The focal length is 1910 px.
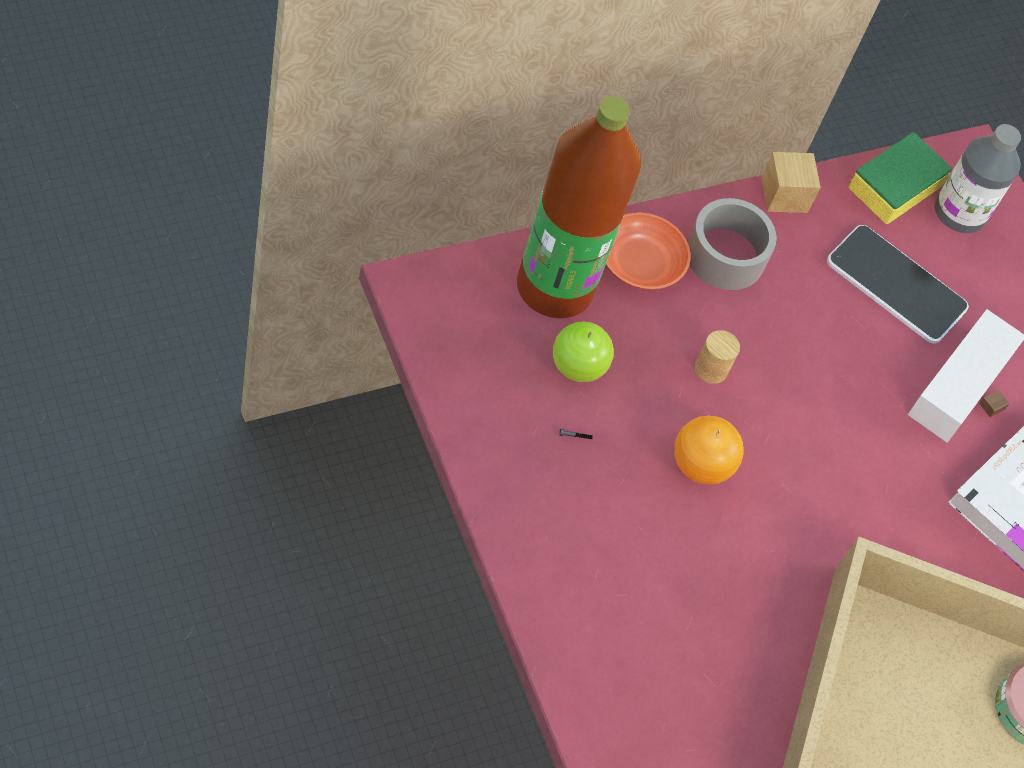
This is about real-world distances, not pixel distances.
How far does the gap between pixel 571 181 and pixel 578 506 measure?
0.338 meters

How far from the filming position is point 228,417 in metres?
2.881

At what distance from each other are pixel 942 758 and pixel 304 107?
1.038m

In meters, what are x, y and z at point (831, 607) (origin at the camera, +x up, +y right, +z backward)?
(-0.226, 0.323, -1.935)

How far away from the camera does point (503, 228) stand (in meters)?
2.676

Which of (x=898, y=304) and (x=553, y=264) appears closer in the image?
(x=553, y=264)

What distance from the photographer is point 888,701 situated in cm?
192.4

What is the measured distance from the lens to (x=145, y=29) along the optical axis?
3.233 metres

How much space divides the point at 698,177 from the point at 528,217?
26.7 cm

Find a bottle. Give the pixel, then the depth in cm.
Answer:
(979, 180), 217.6 cm

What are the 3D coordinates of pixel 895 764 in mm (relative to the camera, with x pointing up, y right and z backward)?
(-376, 379, -1890)

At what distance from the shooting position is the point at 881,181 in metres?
2.228

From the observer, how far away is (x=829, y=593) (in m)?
1.976

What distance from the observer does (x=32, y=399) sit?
111.88 inches

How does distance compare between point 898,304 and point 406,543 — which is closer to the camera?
point 898,304

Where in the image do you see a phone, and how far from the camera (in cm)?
(897, 283), 219.1 cm

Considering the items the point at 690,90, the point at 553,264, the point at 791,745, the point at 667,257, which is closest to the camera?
the point at 791,745

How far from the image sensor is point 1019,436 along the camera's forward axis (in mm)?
2087

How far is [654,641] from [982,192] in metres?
0.677
